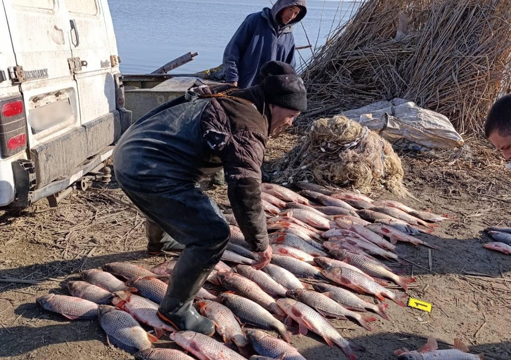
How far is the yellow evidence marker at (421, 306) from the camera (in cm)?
401.6
